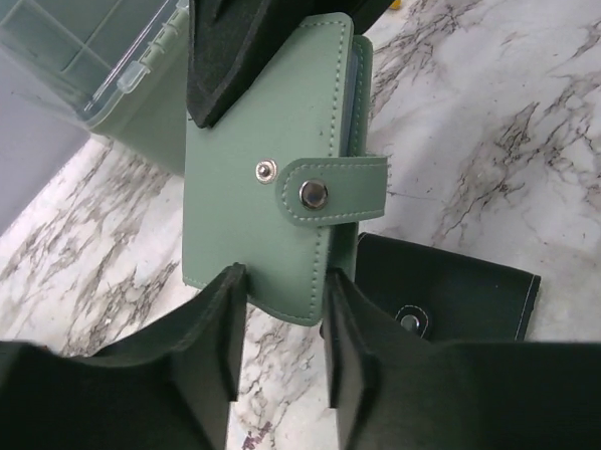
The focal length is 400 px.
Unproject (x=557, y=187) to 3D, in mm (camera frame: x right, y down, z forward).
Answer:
(152, -22, 230)

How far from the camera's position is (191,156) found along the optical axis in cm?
16.2

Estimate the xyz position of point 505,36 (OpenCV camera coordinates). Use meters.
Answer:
(0.155, -0.143, 0.295)

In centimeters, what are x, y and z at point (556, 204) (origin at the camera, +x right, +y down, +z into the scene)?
(14.9, -1.2, 22.6)

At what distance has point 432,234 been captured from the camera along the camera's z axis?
0.25 m

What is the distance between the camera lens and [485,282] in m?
0.21

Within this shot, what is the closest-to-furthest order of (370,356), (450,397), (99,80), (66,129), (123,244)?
(450,397) → (370,356) → (99,80) → (123,244) → (66,129)

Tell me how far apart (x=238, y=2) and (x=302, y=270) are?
0.09 meters

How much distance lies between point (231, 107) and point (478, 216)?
17.3 centimetres

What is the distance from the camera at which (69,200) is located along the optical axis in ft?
1.69

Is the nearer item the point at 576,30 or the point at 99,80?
the point at 576,30

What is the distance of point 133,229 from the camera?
416 millimetres

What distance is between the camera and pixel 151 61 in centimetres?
31.2

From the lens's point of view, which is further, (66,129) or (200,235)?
(66,129)

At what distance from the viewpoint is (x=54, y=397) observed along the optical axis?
4.1 cm

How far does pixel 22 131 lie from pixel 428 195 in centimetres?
54.7

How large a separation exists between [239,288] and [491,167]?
20.0 centimetres

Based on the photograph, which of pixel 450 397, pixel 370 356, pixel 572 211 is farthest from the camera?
pixel 572 211

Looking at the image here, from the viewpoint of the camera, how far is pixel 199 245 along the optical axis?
0.16 metres

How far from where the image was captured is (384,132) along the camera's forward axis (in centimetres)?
31.1

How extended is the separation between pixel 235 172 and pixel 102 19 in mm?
236

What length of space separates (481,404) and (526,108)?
0.28 metres

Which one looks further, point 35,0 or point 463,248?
point 35,0
